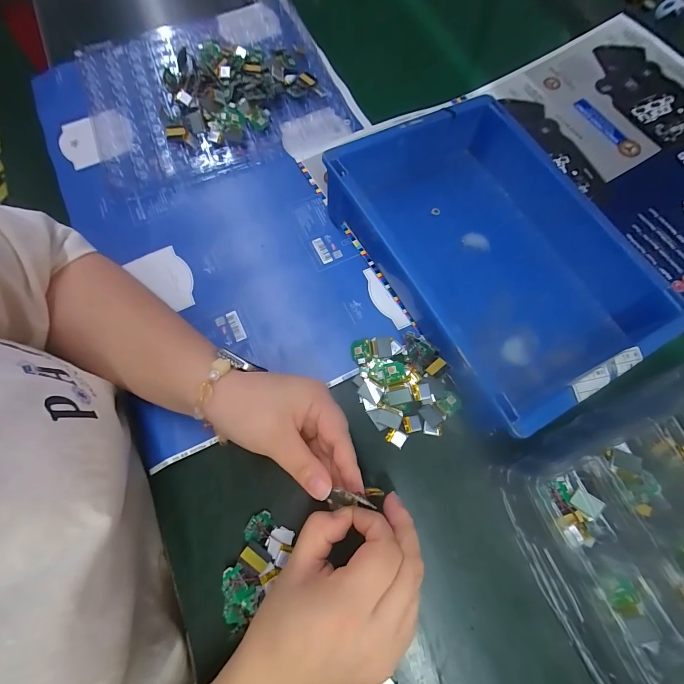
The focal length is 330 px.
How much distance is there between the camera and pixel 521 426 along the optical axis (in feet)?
0.777

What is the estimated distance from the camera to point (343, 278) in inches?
13.93

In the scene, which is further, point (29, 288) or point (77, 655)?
point (29, 288)

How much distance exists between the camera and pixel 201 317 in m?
0.339

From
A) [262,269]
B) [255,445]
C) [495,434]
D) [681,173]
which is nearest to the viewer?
[255,445]

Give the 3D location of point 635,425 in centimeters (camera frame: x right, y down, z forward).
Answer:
(22.2, 6.4, 24.4)

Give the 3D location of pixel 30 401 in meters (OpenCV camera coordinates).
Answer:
(-0.169, 0.033, 0.183)

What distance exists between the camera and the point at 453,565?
10.64 inches

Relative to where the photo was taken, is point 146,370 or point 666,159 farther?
point 666,159

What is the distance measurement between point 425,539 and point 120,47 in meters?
0.682

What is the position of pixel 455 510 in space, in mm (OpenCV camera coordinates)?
(100, 149, 283)

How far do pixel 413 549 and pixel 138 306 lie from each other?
0.281 metres

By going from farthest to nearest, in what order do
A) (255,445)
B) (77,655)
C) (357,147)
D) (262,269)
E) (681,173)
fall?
(681,173) > (262,269) > (357,147) > (255,445) > (77,655)

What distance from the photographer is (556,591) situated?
0.234m

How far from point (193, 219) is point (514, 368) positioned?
0.369 meters

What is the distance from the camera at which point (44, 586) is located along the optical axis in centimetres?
15.6

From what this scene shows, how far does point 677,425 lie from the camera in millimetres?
270

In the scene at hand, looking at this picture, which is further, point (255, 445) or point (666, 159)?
point (666, 159)

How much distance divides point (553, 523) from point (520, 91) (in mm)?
550

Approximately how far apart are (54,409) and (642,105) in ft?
2.391

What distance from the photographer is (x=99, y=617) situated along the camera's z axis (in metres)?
0.175
